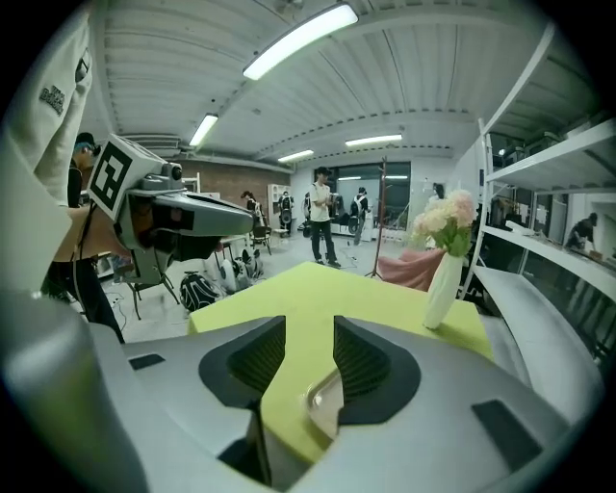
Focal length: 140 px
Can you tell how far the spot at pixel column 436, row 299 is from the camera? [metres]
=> 0.29m
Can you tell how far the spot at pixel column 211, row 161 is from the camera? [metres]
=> 3.32m
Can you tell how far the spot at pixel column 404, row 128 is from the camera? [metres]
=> 2.26m
